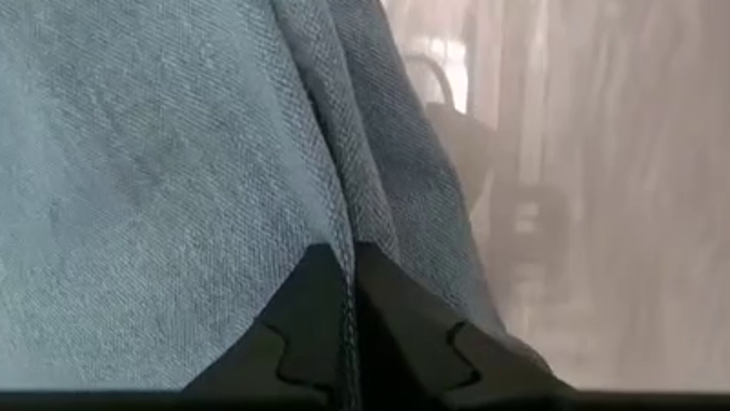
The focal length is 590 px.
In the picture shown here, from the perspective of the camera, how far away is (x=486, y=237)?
169 mm

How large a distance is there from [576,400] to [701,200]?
151 millimetres

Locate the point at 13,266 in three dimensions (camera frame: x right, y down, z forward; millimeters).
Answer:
(-96, 17, 151)

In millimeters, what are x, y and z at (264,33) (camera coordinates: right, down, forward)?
(-22, -38, 125)

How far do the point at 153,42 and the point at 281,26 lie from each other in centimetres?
3.8

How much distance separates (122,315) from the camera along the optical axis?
0.148 meters

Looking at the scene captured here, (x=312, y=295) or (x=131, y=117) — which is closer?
(x=312, y=295)

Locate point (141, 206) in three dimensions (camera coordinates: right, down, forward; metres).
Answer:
(-0.058, 0.000, 0.147)

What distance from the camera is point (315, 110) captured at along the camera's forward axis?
0.125m

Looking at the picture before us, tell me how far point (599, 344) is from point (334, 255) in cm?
10.5

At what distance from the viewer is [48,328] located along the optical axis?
0.492 feet

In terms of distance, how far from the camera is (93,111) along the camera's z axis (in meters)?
0.147

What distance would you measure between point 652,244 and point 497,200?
4.2 cm

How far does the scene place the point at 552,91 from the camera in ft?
0.543

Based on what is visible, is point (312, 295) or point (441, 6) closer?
point (312, 295)

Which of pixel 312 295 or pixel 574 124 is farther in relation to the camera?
pixel 574 124

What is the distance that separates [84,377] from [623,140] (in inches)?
6.16

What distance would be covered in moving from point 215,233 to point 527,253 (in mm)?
85

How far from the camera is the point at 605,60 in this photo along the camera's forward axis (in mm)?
165

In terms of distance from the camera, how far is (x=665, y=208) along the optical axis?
0.169 metres

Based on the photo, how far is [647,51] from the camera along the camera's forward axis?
0.165 metres
